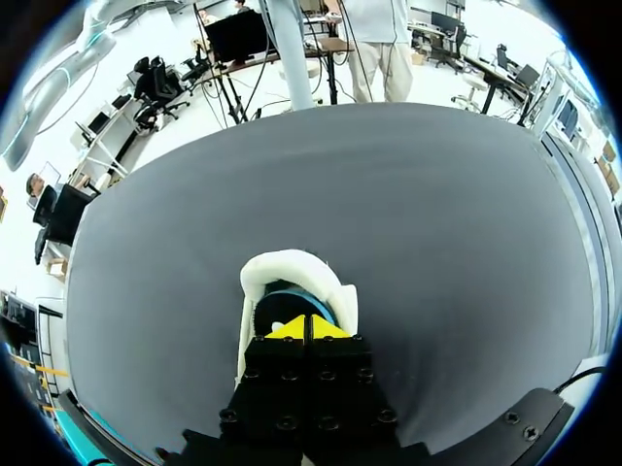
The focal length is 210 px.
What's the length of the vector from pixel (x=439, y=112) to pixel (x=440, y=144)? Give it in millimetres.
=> approximately 133mm
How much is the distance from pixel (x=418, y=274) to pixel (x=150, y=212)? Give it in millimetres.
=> approximately 442mm
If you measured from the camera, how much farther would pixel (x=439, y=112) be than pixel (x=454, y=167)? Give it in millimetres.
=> approximately 66mm
